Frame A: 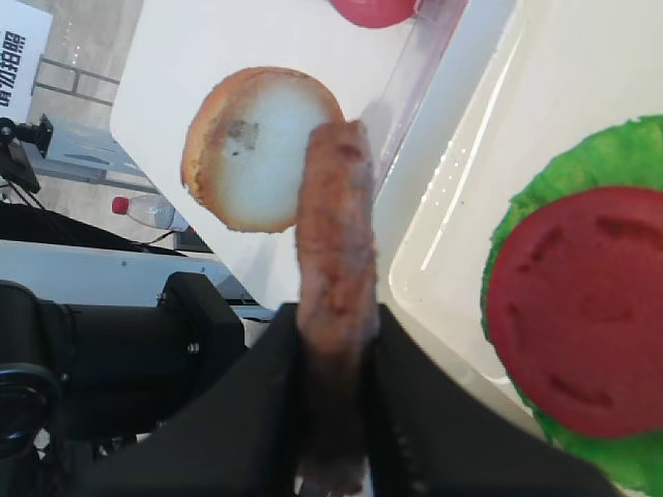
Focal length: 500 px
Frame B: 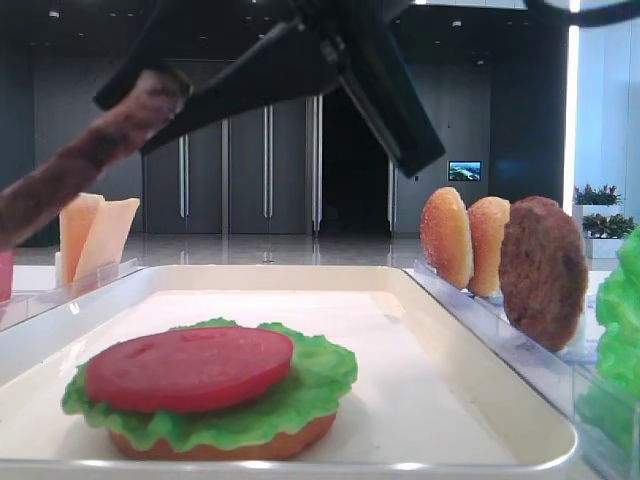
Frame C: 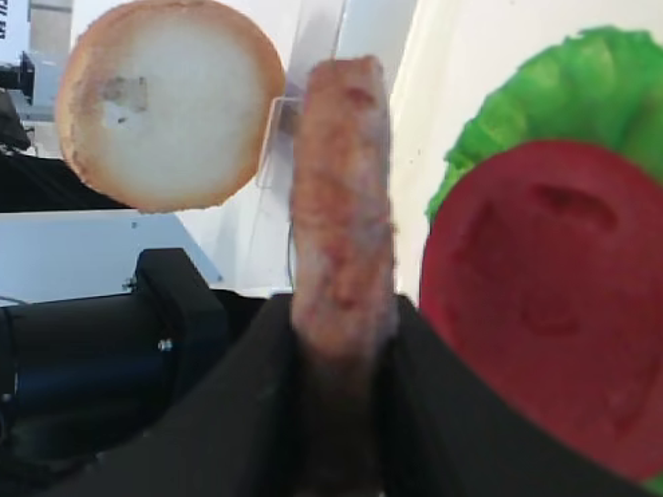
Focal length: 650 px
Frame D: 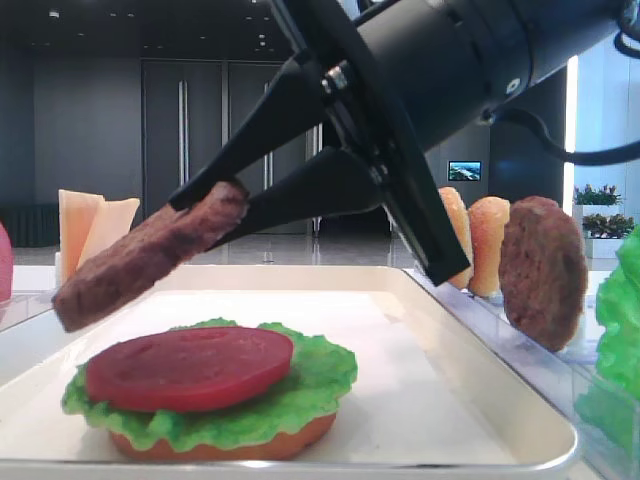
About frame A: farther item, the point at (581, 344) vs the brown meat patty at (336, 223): The point at (581, 344).
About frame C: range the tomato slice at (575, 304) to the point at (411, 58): 119 mm.
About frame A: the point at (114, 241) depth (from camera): 1035 mm.
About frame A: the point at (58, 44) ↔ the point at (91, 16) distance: 253 mm.
